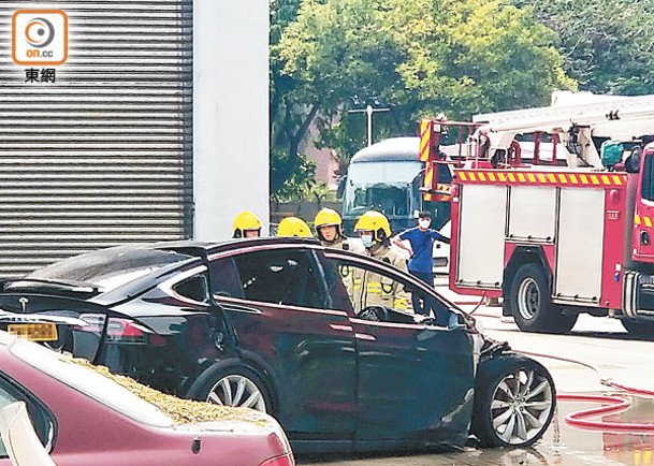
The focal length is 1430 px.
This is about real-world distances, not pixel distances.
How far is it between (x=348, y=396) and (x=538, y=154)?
529 inches

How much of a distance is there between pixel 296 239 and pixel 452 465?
1.78 meters

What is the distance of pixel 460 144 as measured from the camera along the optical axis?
23.6m

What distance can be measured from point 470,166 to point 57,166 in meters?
9.29

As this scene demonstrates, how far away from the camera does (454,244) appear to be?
2127 cm

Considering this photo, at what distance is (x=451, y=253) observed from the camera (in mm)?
21469

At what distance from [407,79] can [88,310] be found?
140 ft

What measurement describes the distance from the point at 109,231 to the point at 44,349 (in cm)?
927

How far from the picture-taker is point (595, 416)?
11648mm

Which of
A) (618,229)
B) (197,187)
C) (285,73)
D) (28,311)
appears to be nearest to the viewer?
(28,311)

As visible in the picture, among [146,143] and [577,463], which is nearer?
[577,463]

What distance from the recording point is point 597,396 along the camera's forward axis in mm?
12844

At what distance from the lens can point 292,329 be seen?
895cm

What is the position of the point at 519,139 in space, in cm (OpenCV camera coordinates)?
(307, -150, 2289)

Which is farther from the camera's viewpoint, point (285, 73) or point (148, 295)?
point (285, 73)

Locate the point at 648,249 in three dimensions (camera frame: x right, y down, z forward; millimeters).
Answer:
(4096, 212, 18266)

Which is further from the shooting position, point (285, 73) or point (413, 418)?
point (285, 73)

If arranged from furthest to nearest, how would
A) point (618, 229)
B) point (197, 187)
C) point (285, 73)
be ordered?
point (285, 73) → point (618, 229) → point (197, 187)

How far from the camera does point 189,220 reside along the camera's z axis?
14.1 m

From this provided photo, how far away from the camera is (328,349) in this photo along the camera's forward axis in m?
9.07

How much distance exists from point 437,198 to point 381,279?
40.9 feet

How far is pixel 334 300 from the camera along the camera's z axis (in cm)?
927

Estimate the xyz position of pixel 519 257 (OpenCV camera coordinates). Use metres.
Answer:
(2.72, 0.34, 20.30)
